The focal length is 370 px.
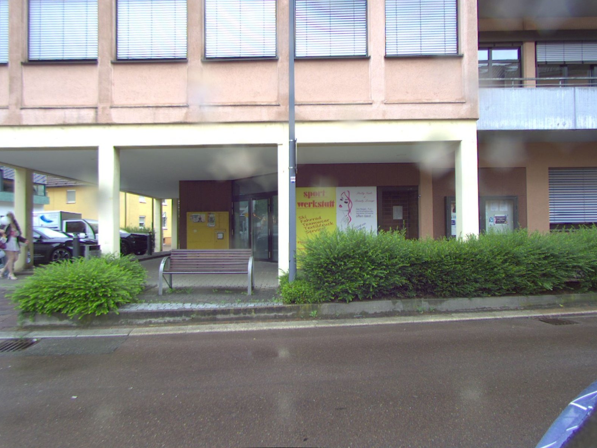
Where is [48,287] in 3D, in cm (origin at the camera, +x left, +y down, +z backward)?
(384, 94, -556)

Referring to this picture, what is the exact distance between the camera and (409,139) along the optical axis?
8.12 metres

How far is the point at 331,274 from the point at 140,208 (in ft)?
121

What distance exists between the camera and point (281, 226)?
8064 millimetres

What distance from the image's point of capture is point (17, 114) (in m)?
7.92

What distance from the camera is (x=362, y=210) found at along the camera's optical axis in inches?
427

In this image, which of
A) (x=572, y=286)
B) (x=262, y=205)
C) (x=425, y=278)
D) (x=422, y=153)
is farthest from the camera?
(x=262, y=205)

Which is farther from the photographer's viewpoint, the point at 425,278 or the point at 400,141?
the point at 400,141

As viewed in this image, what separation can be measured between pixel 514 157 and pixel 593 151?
7.28 ft

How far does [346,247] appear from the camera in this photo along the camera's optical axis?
21.1 feet

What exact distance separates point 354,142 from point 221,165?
14.6ft

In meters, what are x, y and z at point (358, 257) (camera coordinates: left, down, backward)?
(-1.04, 0.55, -6.44)

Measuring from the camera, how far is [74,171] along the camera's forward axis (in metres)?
11.6

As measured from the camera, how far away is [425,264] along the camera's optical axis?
672 cm

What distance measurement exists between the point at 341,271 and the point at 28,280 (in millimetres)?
5028

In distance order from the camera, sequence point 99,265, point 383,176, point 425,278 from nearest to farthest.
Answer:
point 99,265
point 425,278
point 383,176

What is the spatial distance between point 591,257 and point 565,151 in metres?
4.93

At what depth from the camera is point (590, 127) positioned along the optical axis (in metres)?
9.33

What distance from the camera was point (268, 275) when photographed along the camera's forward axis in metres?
9.52

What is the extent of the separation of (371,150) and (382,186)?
1.85 metres

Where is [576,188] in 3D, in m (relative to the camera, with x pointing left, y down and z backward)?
(-8.03, -0.99, -11.00)

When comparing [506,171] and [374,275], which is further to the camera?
[506,171]
